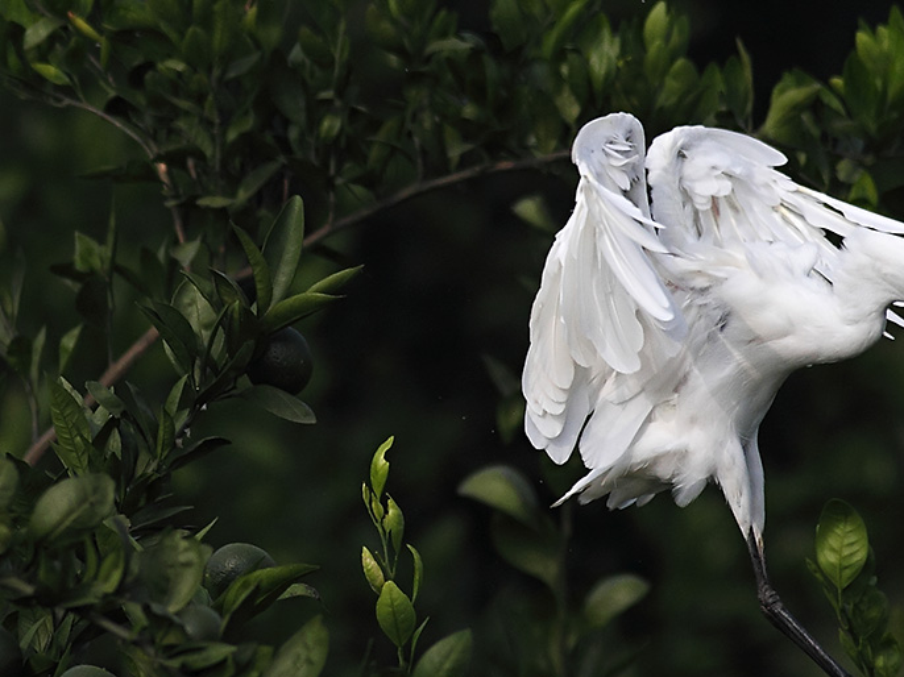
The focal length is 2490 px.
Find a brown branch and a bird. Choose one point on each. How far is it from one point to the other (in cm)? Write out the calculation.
Brown branch: at (311, 240), depth ≈ 152.8 cm
Bird: at (710, 328), depth ≈ 136.1 cm
Difference in the image plane ≈ 25.1 cm
Depth difference = 152.8 - 136.1 = 16.7 cm
Distance = sqrt(difference in the image plane^2 + depth difference^2) = sqrt(25.1^2 + 16.7^2) = 30.1 cm
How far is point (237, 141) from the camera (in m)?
1.497
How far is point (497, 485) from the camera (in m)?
1.663
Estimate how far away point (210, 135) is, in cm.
148.7
